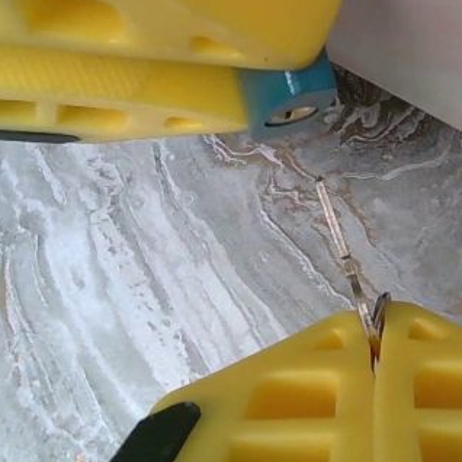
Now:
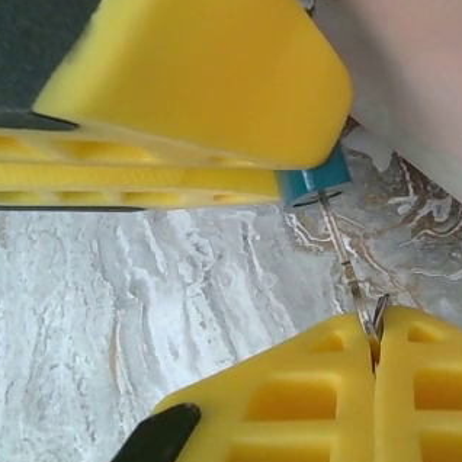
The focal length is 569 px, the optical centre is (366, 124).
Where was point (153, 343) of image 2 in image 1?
[52, 275]
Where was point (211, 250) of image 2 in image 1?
[118, 174]
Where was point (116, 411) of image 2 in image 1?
[9, 352]
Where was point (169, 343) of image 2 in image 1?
[72, 273]
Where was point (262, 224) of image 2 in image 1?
[176, 144]
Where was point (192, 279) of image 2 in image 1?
[97, 205]
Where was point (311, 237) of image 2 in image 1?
[232, 152]
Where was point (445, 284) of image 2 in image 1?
[377, 184]
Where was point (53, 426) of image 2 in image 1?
out of view
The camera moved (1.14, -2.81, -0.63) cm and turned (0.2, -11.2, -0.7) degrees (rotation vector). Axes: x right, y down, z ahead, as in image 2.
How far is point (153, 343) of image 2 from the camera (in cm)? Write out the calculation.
Same point in image 1: (52, 275)
Lens distortion: small
Without the rotation = (52, 275) rotated by (-0.2, 11.2, 0.7) degrees = (183, 262)
Disparity in y = 262 - 343 = -81 px
Pixels from centre = 262 - 124 = 138 px
Depth = (focal length * move down - pixels from centre * move ahead) / disparity = (569 * (-2.81) - 138 * (-0.63)) / (-81) = (-1598.89 - (-86.94)) / (-81) = -1511.95 / (-81) = 18.7 cm
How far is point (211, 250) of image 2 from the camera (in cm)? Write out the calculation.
Same point in image 1: (118, 174)
Lens distortion: small
Without the rotation = (118, 174) rotated by (-0.2, 11.2, 0.7) degrees = (241, 171)
Disparity in y = 171 - 250 = -79 px
Pixels from centre = 171 - 124 = 47 px
Depth = (focal length * move down - pixels from centre * move ahead) / disparity = (569 * (-2.81) - 47 * (-0.63)) / (-79) = (-1598.89 - (-29.61)) / (-79) = -1569.28 / (-79) = 19.9 cm
